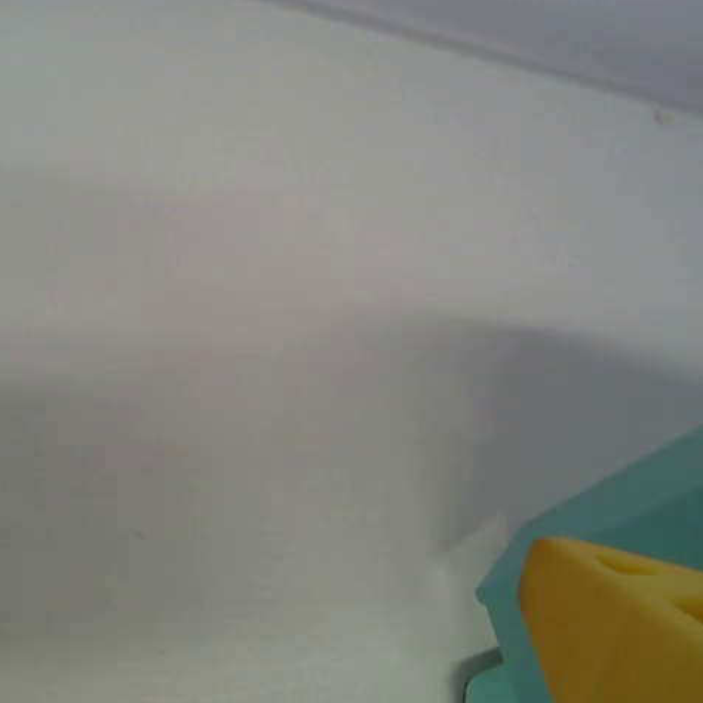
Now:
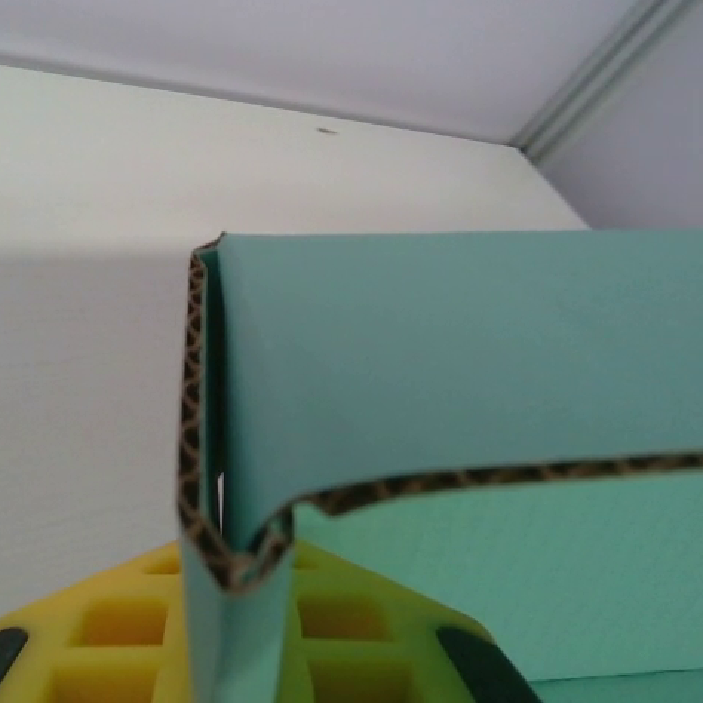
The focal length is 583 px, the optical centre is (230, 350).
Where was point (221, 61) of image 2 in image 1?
[556, 37]
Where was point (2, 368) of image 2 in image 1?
[388, 249]
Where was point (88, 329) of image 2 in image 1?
[446, 237]
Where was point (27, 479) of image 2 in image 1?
[407, 328]
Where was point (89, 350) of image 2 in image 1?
[447, 252]
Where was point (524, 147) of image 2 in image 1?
out of view
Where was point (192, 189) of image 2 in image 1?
[525, 145]
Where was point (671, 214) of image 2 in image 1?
out of view
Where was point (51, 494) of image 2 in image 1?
[423, 343]
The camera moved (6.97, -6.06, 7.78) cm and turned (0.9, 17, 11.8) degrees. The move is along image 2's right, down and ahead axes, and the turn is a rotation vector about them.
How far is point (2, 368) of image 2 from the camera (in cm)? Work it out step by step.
In image 1: (388, 249)
Lens distortion: small
Corrected for the turn = (388, 249) rotated by (-0.9, -17, -11.8) degrees = (190, 250)
Disparity in x = 190 - 2 = 188 px
Pixels from centre = 190 - 230 = -40 px
Depth = (focal length * move right - pixels from centre * move ahead) / disparity = (583 * 6.97 - (-40) * 7.78) / 188 = (4063.51 - (-311.2)) / 188 = 4374.71 / 188 = 23.3 cm
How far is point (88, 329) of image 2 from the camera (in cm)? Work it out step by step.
In image 1: (446, 237)
Lens distortion: small
Corrected for the turn = (446, 237) rotated by (-0.9, -17, -11.8) degrees = (240, 230)
Disparity in x = 240 - 88 = 152 px
Pixels from centre = 240 - 230 = 10 px
Depth = (focal length * move right - pixels from centre * move ahead) / disparity = (583 * 6.97 - 10 * 7.78) / 152 = (4063.51 - 77.8) / 152 = 3985.71 / 152 = 26.2 cm
